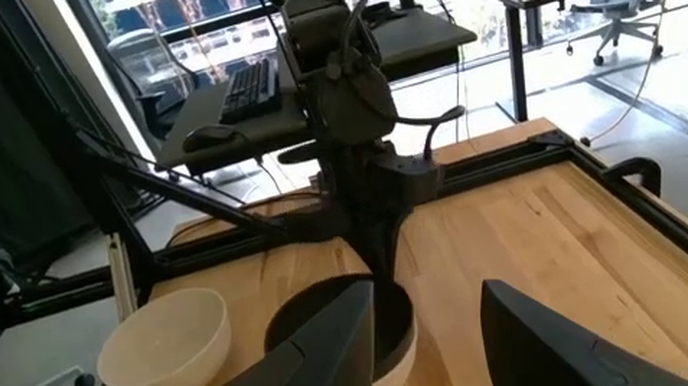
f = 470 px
less depth (the point at <514, 190> vs the point at <75, 249>) = the point at <514, 190>
spatial distance the point at <514, 190> to the point at <80, 58> = 3.02 m
the point at <468, 362> distance to camera = 0.49 m
depth at the point at <603, 151> = 2.34 m
Distance (the point at <573, 71>, the point at <603, 151>) = 1.25 m
more remote of the point at <80, 58> and the point at <463, 236> = the point at <80, 58>
range to the point at <573, 71> = 3.34 m
